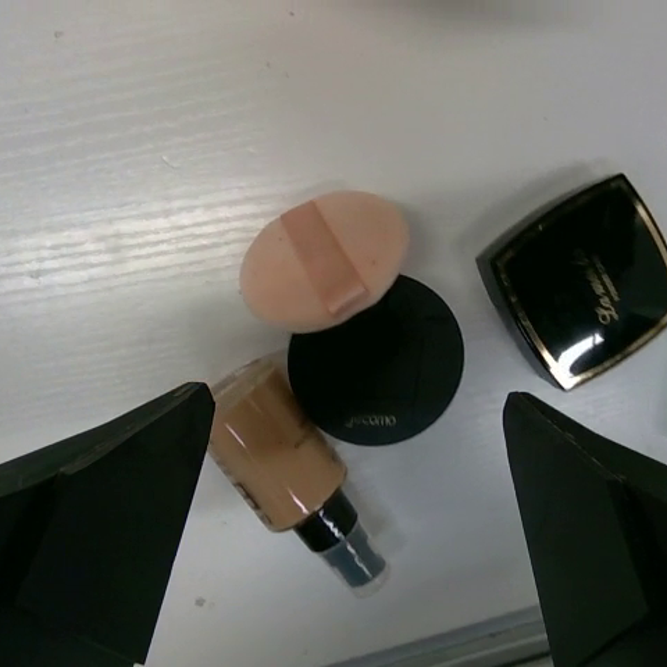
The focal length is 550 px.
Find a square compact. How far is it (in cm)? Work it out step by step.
Position in the image: (581, 281)
Edge pixels: (544, 210), (628, 354)
Span in pixels = sqrt((628 - 544)**2 + (354 - 210)**2) = 167 px
Actual span ~ 6.6 cm
Depth = focal length * actual span / span in pixels = 550 * 6.6 / 167 = 21.7 cm
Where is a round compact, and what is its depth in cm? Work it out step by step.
Position in the image: (374, 378)
Edge pixels: (305, 412), (457, 328)
Span in pixels = sqrt((457 - 305)**2 + (412 - 328)**2) = 174 px
Actual span ~ 6.0 cm
Depth = focal length * actual span / span in pixels = 550 * 6.0 / 174 = 19.0 cm
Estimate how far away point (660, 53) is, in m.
0.214
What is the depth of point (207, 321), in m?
0.203
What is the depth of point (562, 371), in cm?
21.0
